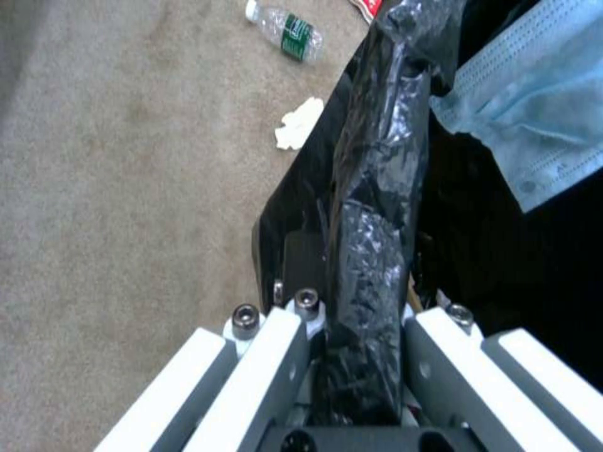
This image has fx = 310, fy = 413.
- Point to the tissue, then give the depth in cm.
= [298, 121], 62.5 centimeters
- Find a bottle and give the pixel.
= [285, 31]
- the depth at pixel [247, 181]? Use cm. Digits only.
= 57.0
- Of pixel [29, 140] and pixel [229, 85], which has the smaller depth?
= pixel [29, 140]
